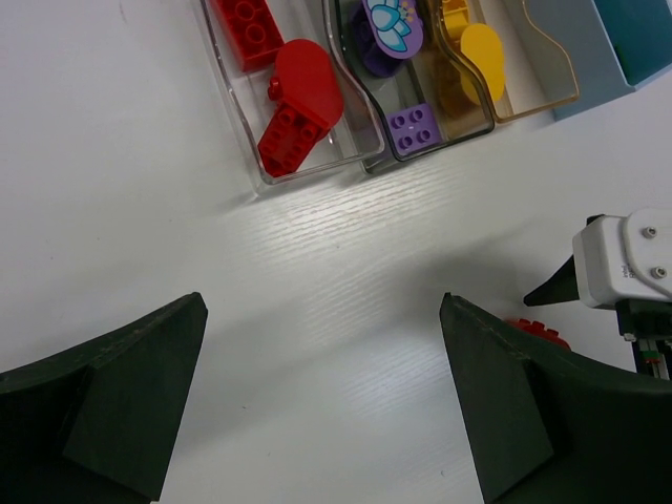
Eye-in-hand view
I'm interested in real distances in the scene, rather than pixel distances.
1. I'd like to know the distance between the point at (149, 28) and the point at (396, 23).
Around 17.3 centimeters
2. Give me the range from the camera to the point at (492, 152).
Around 35.6 centimeters
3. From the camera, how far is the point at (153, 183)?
Around 28.0 centimeters
